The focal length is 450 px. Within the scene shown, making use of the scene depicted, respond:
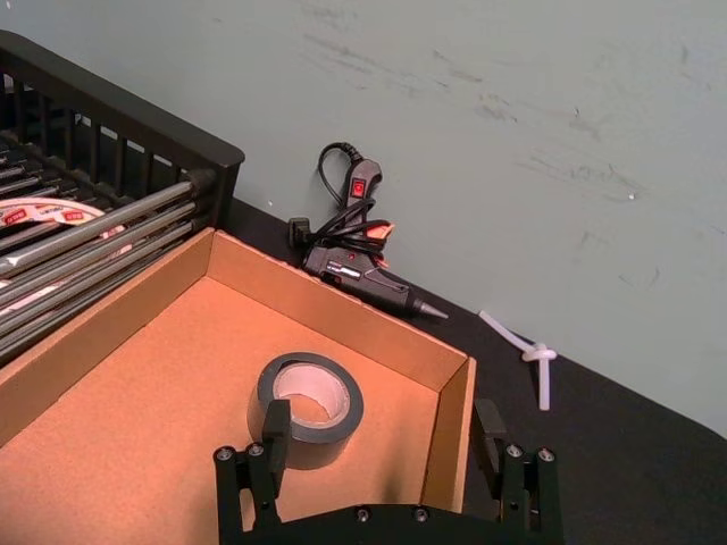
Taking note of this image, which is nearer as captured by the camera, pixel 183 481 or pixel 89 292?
pixel 183 481

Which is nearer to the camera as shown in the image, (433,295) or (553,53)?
(553,53)

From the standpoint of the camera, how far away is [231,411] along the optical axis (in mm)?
247

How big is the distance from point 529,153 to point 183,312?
26.9 centimetres

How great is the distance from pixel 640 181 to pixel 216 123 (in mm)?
347

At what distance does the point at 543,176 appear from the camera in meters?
0.334

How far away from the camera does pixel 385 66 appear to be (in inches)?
13.07

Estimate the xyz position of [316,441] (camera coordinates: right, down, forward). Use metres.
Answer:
(-0.025, 0.080, 0.221)

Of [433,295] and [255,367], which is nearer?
[255,367]

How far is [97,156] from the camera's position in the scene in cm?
31.8

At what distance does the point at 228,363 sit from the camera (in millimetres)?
271

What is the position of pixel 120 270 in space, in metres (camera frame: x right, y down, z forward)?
(-0.136, -0.005, 0.245)

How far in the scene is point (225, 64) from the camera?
0.371 metres

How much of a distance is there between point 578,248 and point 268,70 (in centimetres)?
28.7

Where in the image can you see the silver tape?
(308,403)

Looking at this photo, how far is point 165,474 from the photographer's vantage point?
209 mm

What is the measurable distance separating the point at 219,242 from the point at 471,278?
214mm

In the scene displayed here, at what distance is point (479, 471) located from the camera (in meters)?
0.276
